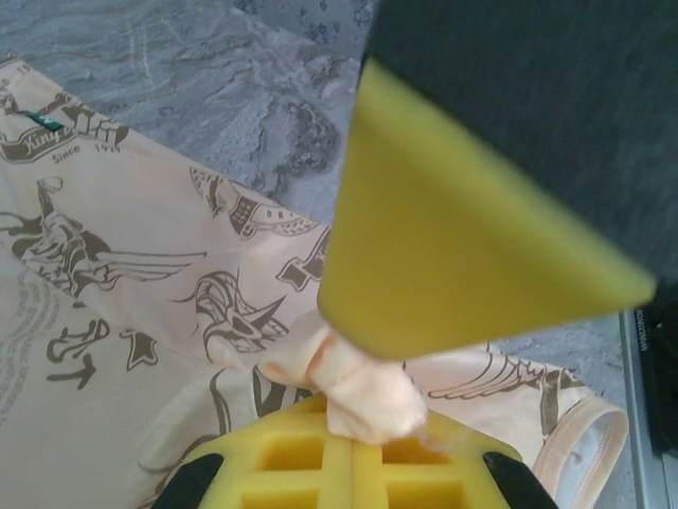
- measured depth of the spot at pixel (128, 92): 0.374 m
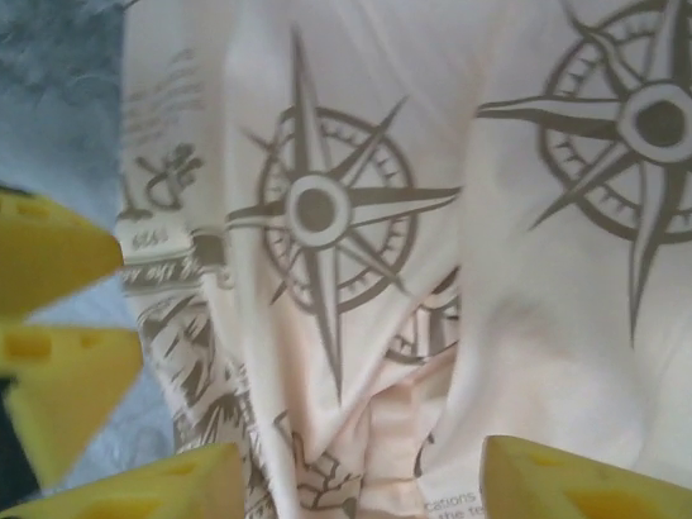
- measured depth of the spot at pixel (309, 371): 0.175 m
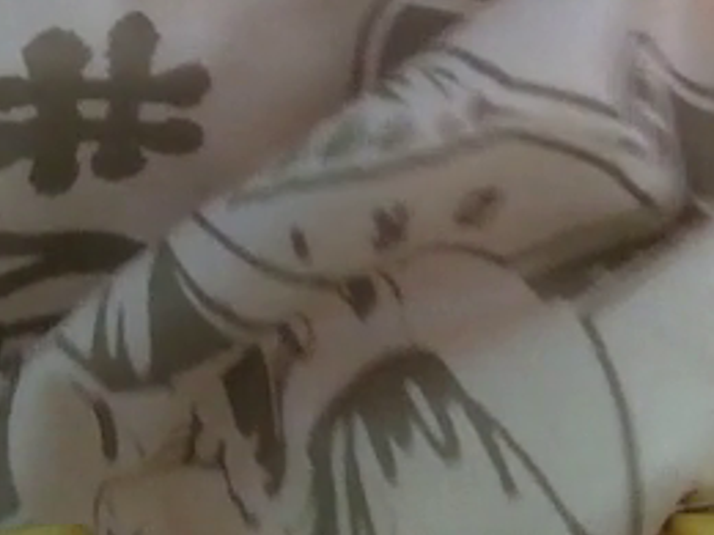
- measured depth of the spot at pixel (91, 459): 0.105 m
